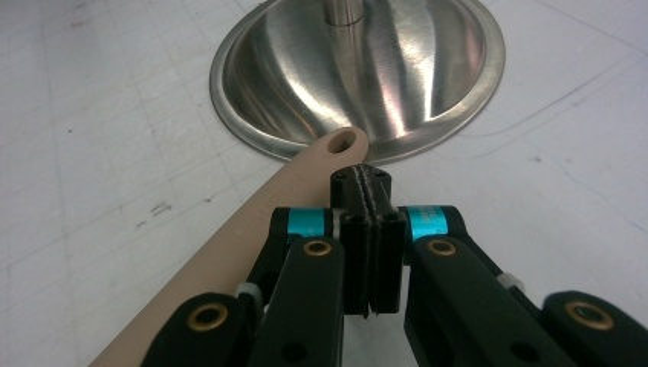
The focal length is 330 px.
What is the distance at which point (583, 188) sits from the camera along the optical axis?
11.5 centimetres

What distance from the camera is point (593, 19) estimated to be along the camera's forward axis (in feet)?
0.52

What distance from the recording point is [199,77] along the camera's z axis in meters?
0.18

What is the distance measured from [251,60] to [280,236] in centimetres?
13.0

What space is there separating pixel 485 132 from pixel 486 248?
50mm

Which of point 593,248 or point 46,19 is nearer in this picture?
point 593,248

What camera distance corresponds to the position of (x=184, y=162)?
14.9 centimetres

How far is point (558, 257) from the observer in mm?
104

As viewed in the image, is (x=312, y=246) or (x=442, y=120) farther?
(x=442, y=120)

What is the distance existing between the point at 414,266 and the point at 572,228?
7.7 centimetres

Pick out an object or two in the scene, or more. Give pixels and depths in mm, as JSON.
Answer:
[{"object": "tan ladle", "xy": [252, 230], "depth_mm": 97}]

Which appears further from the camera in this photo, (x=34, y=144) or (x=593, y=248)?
(x=34, y=144)

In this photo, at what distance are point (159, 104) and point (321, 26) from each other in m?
0.10

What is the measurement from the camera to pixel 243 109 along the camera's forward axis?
0.16m

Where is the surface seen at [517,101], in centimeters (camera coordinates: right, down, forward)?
(8.2, -3.4, 13.9)

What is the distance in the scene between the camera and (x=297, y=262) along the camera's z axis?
0.197 feet

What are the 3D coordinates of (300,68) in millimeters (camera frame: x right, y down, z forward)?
(-11, -56, 162)

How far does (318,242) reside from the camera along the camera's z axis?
0.214 feet
